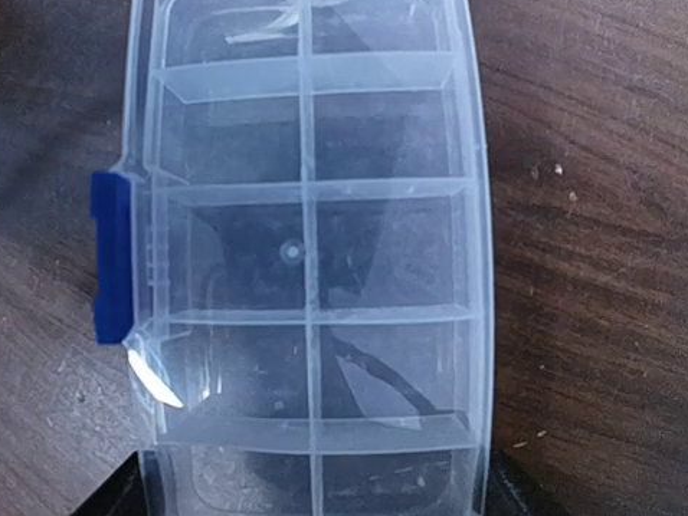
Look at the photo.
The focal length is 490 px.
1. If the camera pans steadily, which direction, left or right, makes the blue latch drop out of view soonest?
right
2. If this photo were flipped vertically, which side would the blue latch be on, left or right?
left
